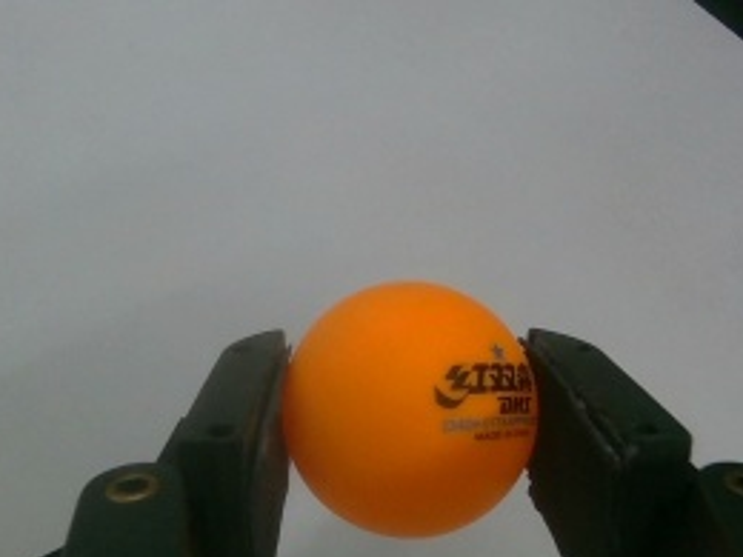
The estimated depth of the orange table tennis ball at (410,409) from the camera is 7.1 centimetres.
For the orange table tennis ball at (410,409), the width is 3.2 centimetres.
